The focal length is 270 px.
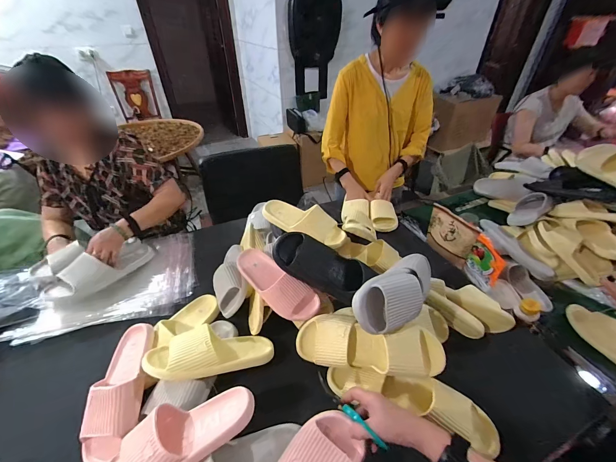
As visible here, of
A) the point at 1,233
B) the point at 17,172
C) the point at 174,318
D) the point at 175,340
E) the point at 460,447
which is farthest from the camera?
the point at 17,172

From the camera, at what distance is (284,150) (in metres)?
1.39

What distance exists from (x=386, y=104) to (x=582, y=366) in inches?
40.71

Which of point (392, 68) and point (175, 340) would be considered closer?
point (175, 340)

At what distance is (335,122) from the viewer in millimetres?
1172

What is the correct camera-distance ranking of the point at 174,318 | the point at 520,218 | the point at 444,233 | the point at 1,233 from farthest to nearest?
1. the point at 1,233
2. the point at 520,218
3. the point at 444,233
4. the point at 174,318

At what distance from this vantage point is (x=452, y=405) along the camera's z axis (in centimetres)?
49.5

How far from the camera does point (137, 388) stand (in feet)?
1.82

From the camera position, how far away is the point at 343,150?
4.008ft

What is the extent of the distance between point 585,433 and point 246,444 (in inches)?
29.31

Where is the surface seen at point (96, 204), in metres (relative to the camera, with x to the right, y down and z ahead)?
(-0.802, -0.103, 1.029)

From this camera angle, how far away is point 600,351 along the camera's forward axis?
0.74m

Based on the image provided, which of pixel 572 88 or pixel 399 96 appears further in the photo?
pixel 572 88

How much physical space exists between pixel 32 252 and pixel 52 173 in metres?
0.71

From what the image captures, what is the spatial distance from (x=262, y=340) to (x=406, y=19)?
1137 mm

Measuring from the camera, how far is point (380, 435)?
41.8cm

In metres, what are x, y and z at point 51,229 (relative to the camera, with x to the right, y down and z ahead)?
(-0.958, -0.007, 1.012)

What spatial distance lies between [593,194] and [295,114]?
231.7cm

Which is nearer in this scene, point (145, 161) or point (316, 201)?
point (145, 161)

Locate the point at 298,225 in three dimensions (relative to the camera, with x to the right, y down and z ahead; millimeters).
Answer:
(-27, -15, 771)

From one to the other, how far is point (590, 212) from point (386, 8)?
99.6 centimetres

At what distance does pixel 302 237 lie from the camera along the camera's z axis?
63.8cm

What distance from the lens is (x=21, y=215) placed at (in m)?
1.38
